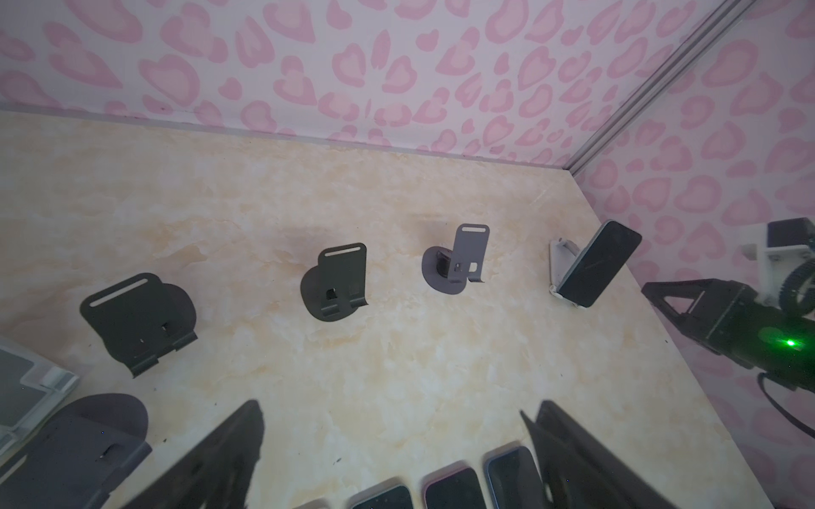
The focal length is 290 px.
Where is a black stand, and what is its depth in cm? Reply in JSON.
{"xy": [332, 285], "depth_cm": 33.0}
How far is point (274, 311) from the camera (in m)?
0.368
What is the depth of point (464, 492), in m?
0.330
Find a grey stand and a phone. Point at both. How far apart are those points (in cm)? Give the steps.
Grey stand: pixel (473, 237), depth ≈ 41.3 cm
Phone: pixel (609, 250), depth ≈ 48.2 cm
Offset in the image plane ≈ 25.0 cm
Depth offset = 48.2 - 41.3 = 6.9 cm
Straight-line distance = sqrt(offset in the image plane^2 + depth offset^2) = sqrt(25.0^2 + 6.9^2) = 25.9 cm
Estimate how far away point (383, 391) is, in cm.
36.2
